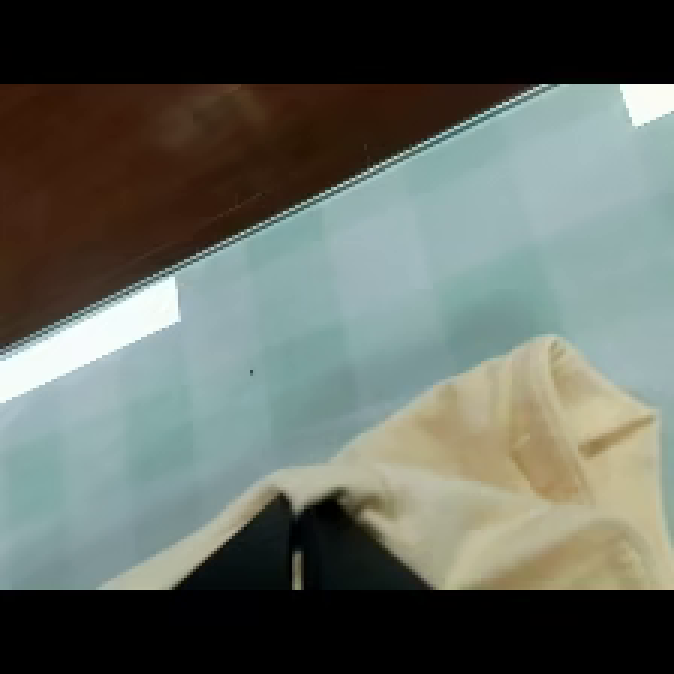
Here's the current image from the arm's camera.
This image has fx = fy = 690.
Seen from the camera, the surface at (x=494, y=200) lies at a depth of 0.25 meters.
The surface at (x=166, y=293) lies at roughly 0.33 meters from the camera.
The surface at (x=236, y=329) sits 0.30 meters from the camera.
